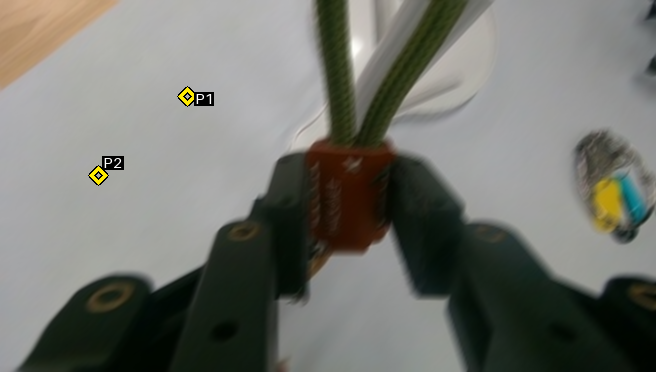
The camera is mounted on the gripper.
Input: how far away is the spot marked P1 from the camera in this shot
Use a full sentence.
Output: Measured from the camera, the spot marked P1 is 24.6 cm away.
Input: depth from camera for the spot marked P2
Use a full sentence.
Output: The distance from the camera to the spot marked P2 is 22.3 cm.
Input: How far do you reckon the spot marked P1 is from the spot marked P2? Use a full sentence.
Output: The segment joining the spot marked P1 and the spot marked P2 has a length of 8.1 cm.
